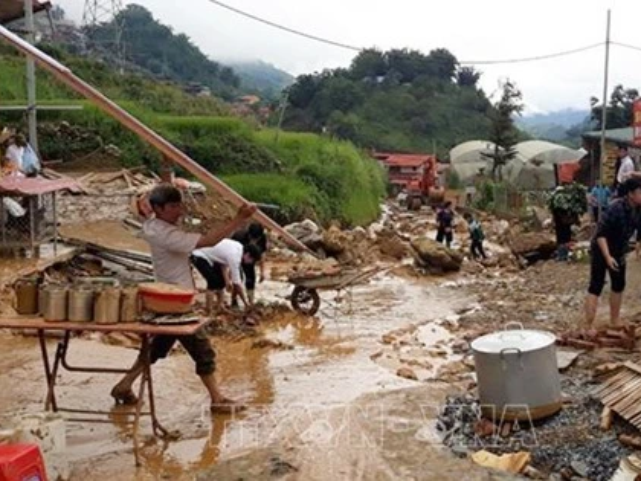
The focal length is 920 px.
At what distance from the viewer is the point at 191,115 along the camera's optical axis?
36.7 metres

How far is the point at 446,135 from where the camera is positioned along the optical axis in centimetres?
6909

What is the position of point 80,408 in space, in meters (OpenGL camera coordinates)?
(-2.11, -1.48, -8.27)

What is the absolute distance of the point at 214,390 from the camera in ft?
26.1

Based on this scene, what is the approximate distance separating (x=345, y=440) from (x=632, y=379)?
233cm

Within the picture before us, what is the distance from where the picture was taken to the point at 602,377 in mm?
8163

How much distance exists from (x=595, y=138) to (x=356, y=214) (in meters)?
8.26

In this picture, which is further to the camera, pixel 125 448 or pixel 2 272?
pixel 2 272

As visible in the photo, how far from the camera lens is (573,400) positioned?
7.56 m

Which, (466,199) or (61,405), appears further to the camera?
(466,199)

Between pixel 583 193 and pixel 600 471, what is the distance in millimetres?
12811

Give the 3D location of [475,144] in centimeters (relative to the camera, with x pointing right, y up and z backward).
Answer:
(871, 541, -5154)

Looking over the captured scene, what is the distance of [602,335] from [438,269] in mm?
9379

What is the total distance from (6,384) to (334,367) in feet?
11.4

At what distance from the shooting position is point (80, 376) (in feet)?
31.0

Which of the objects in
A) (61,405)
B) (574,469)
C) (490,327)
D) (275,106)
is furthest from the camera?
(275,106)

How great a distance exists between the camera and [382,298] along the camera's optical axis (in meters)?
16.0

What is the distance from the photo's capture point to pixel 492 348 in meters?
7.19

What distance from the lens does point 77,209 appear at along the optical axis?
70.5 feet

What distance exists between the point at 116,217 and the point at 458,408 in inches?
602

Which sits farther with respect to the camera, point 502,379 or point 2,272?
point 2,272

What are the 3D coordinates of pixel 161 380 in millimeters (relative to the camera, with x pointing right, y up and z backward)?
(-1598, -1410, -9375)

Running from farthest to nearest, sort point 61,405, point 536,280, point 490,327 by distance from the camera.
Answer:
point 536,280 → point 490,327 → point 61,405
